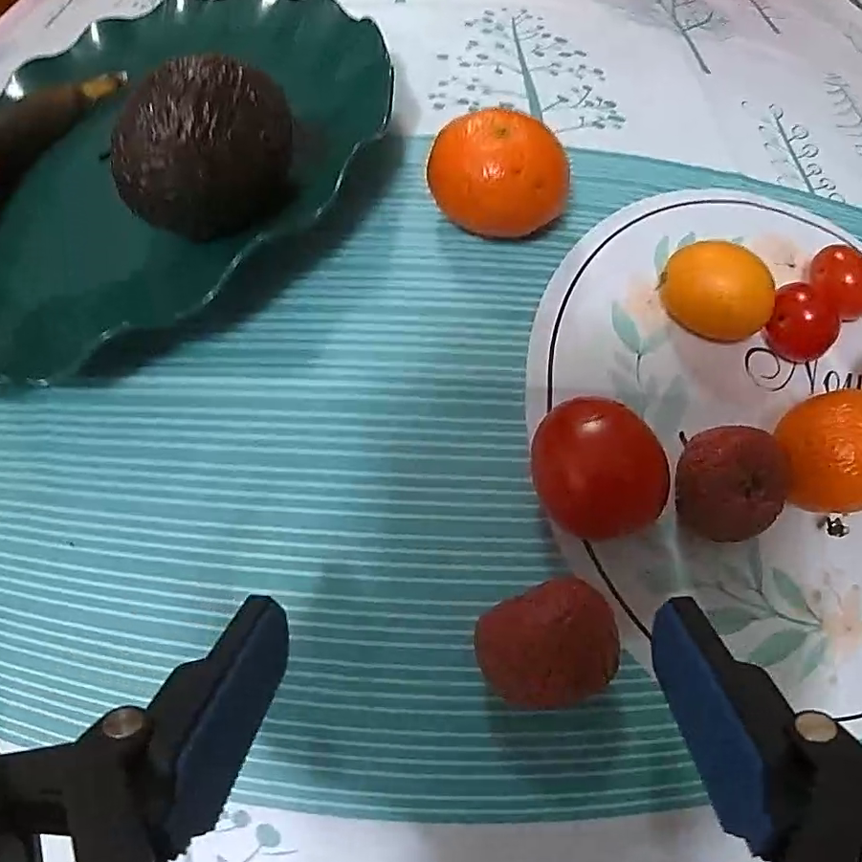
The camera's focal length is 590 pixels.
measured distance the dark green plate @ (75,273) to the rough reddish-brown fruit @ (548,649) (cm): 19.7
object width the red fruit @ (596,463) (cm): 3.3
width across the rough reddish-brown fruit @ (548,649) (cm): 3.1
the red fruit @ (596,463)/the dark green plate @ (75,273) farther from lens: dark green plate
